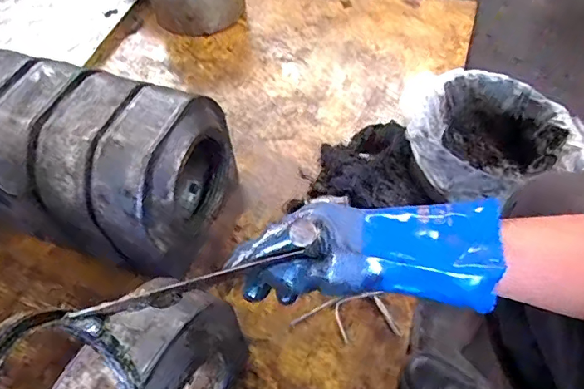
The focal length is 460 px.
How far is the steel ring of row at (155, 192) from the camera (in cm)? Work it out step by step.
Endpoints: (161, 85), (161, 276)
Actual span ≈ 36.1 cm
Span in pixels = 276 − 85 = 191 px
Depth = focal length × actual span / span in pixels = 460 × 36.1 / 191 = 86.9 cm
